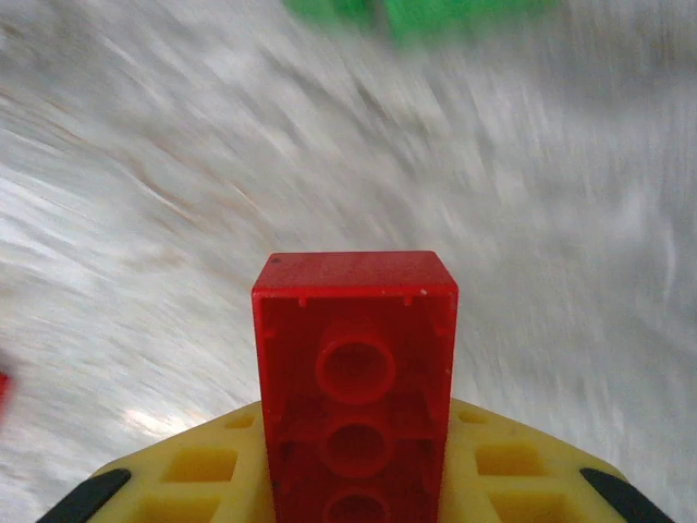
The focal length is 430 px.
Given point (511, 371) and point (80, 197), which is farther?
point (80, 197)

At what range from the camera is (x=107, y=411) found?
0.18 m

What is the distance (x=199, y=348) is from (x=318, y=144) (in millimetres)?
98

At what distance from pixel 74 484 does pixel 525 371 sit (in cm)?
19.5

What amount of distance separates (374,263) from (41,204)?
18.8 cm

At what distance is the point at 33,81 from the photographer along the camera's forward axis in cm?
19.6

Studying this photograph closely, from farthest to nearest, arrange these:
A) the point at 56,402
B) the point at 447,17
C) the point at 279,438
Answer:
1. the point at 56,402
2. the point at 447,17
3. the point at 279,438

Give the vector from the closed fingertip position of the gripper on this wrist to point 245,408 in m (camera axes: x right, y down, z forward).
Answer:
(-0.022, -0.006, -0.008)

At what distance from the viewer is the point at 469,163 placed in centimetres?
16.6

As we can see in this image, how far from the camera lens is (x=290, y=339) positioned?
6.5cm

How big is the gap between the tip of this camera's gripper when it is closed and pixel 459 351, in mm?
81

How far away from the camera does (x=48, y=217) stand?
19.1 cm

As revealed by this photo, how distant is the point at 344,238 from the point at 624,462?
13.3 cm

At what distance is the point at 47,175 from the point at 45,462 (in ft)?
0.42

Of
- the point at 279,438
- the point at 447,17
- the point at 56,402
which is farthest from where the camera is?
the point at 56,402

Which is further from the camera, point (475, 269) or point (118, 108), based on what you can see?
point (118, 108)

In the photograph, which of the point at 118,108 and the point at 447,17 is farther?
the point at 118,108

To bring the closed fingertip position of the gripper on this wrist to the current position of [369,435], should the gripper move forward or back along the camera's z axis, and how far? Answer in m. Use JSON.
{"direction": "back", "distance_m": 0.024}

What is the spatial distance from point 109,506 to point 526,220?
15.4 cm

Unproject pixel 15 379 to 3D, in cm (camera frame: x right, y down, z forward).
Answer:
(-15.0, 5.3, 18.9)

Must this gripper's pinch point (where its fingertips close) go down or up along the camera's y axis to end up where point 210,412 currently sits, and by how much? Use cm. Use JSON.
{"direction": "down", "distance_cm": 2.7}

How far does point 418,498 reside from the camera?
6.0 centimetres

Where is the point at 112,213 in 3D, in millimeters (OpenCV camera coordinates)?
(-105, -22, 187)

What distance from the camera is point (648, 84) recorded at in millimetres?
159

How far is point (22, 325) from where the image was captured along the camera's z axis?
0.19m

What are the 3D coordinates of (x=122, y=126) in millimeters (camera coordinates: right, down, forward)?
(-102, -60, 188)

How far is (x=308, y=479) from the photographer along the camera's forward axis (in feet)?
0.23
